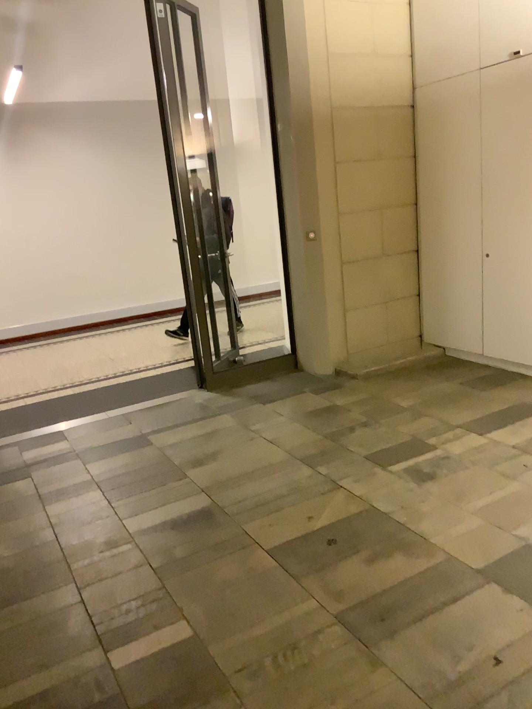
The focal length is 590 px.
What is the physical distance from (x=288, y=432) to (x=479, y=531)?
5.17 ft

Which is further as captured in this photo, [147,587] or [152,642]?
[147,587]

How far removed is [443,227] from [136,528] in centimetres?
344

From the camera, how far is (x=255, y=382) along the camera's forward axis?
16.2 feet

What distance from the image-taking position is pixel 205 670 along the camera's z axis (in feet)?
6.40

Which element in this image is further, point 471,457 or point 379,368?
point 379,368

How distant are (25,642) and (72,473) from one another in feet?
4.82

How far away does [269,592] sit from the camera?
2.31m

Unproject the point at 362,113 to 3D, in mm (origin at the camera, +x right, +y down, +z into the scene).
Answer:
(787, -1870, 4723)

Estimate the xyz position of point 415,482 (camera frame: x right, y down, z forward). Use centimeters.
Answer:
(78, 70, 306)

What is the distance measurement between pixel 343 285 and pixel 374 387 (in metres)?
0.90

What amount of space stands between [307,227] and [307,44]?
1.35 meters

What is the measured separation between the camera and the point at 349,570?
7.86ft

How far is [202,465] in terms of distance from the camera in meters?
3.53

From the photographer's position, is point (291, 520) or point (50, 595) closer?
point (50, 595)

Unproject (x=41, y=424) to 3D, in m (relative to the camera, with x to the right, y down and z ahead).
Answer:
(-1.69, 0.59, 4.47)

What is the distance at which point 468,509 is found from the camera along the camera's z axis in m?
2.74

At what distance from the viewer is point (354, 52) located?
4605mm

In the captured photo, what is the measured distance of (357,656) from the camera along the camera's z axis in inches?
76.8

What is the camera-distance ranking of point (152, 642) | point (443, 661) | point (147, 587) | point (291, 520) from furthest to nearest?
point (291, 520) > point (147, 587) > point (152, 642) > point (443, 661)

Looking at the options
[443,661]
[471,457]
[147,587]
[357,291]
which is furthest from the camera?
[357,291]

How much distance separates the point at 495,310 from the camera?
454cm

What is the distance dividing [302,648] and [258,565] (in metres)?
0.52
